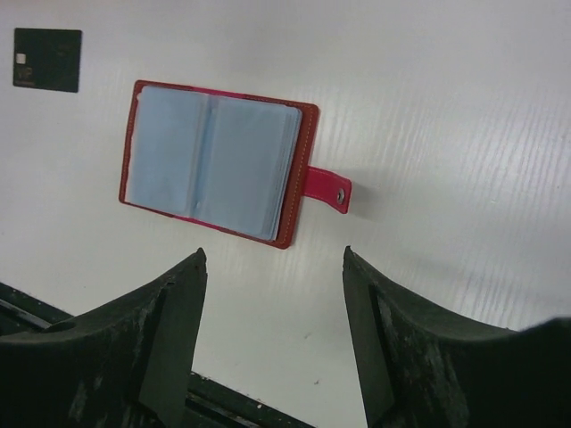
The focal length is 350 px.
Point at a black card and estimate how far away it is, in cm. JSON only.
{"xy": [47, 60], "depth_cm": 31.9}
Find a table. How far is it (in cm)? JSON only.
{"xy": [274, 254], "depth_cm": 26.2}
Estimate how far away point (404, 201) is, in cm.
22.9
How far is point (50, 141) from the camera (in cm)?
32.6
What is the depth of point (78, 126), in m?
0.313
